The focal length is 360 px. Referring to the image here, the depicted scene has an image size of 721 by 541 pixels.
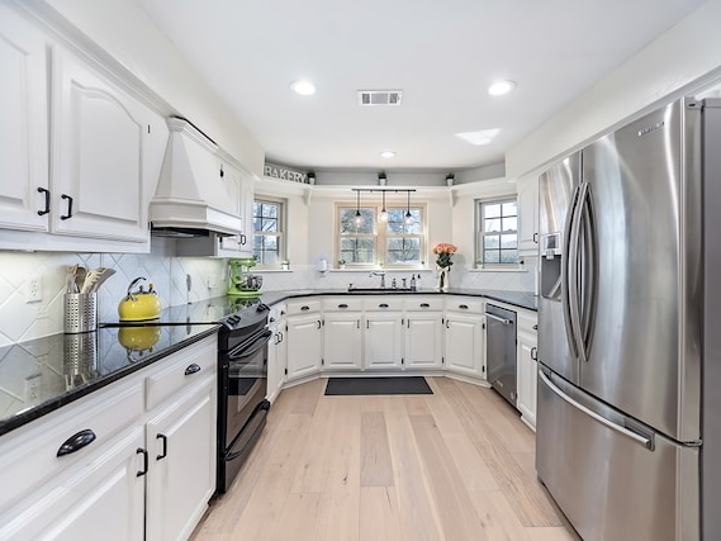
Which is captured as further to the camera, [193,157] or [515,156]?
[515,156]

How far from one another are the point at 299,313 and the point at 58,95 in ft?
8.76

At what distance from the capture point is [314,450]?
2.45 m

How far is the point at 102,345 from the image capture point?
4.75 feet

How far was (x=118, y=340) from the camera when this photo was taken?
5.07 feet

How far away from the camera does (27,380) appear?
1008mm

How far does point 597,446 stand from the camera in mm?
1478

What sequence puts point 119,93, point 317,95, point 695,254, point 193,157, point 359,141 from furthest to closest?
point 359,141, point 317,95, point 193,157, point 119,93, point 695,254

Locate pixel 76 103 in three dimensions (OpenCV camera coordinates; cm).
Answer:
(-108, -64, 140)

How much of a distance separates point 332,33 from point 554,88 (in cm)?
157

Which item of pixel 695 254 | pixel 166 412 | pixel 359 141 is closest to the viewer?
pixel 695 254

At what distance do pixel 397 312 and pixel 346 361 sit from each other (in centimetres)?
78

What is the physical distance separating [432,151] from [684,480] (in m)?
3.37

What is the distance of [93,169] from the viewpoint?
149 cm

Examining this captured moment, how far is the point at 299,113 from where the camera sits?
2925 mm

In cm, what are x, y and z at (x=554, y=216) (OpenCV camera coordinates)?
(103, -29, 186)

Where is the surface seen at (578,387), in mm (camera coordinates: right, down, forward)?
(1000, 534, 1612)

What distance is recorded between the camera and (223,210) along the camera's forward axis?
2.49m

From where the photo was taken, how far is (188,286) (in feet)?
9.33

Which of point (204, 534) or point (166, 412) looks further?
point (204, 534)

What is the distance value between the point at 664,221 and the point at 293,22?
1.87 metres

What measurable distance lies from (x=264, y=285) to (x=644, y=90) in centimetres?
372
